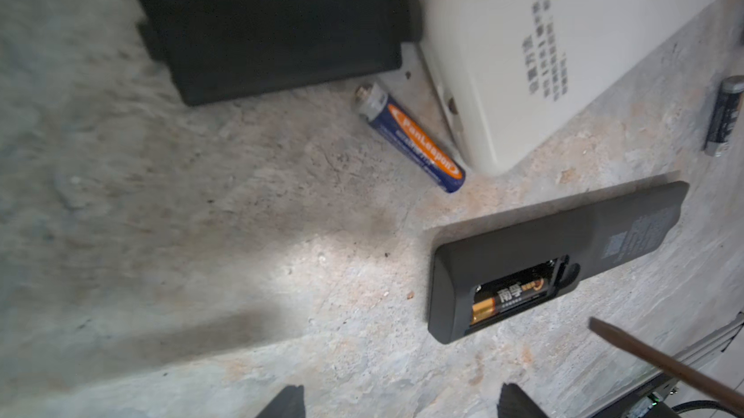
[INFO] real length of the blue-and-orange battery at 409,138: 1.7 inches
[INFO] the blue-and-orange battery at 409,138 / the black remote control at 628,231 distance: 5.8 inches
[INFO] farther from viewpoint the blue-and-orange battery at 409,138 vs the dark battery at 725,112: the dark battery
[INFO] Euclidean distance the dark battery at 725,112 to the black cover at 267,22: 9.0 inches
[INFO] the black cover depth value: 2.6 inches
